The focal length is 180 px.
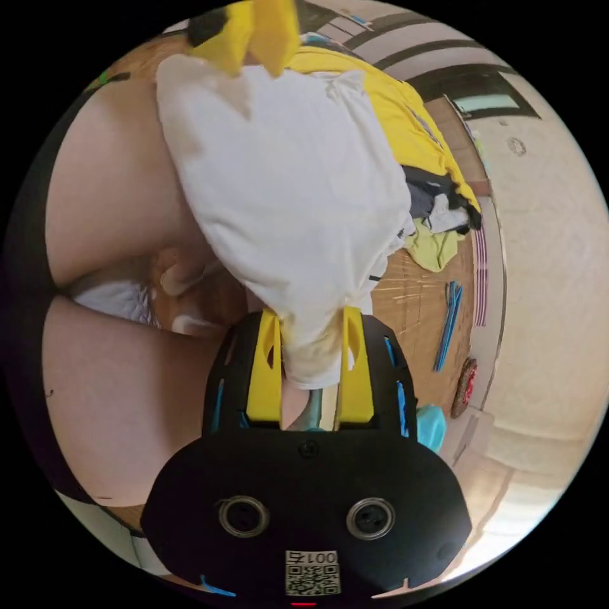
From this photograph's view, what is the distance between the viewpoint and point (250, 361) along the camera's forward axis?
77mm

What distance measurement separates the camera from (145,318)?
19.3cm

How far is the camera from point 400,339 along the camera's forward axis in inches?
12.80

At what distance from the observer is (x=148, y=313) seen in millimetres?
199

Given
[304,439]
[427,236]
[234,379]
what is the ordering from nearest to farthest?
1. [304,439]
2. [234,379]
3. [427,236]

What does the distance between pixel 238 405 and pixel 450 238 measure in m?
0.583

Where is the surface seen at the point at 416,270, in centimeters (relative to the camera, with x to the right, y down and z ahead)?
(24.8, -8.7, 34.1)

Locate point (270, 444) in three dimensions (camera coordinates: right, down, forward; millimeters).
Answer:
(-10, 41, 45)

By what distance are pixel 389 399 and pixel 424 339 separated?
469 mm

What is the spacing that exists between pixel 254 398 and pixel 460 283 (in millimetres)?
1083

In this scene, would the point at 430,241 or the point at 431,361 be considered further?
the point at 431,361

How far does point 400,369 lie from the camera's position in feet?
0.237

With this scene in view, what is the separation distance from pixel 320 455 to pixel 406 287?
346 millimetres

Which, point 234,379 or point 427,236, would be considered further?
point 427,236

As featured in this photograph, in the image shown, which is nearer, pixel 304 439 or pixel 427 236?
pixel 304 439

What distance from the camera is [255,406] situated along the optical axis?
0.202 ft

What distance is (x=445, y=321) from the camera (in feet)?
1.797

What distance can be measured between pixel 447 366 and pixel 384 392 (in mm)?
999

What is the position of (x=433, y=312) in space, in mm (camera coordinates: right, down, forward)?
(384, 8, 446)

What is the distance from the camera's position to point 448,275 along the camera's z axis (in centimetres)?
54.5

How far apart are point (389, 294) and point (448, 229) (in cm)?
32.1

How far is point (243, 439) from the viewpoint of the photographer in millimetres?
46

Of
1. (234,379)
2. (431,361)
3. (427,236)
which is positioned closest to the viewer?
(234,379)
